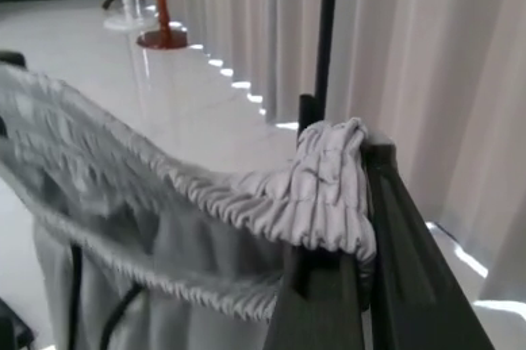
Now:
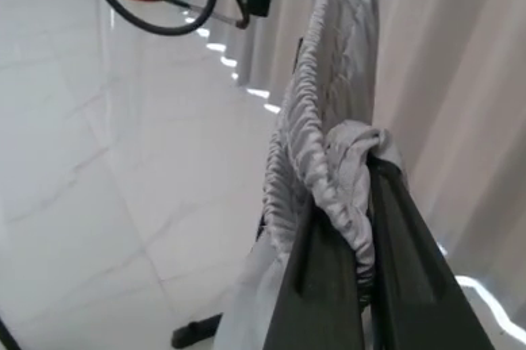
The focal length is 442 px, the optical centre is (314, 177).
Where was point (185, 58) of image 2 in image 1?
[216, 100]
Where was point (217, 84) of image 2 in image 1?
[246, 123]
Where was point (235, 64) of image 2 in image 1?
[261, 99]
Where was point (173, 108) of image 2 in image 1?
[206, 152]
